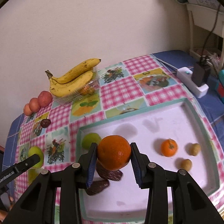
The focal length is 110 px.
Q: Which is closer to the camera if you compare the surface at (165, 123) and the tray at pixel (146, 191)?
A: The tray at pixel (146, 191)
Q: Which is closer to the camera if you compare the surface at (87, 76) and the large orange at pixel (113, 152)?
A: The large orange at pixel (113, 152)
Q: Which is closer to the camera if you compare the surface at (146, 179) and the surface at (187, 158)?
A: The surface at (146, 179)
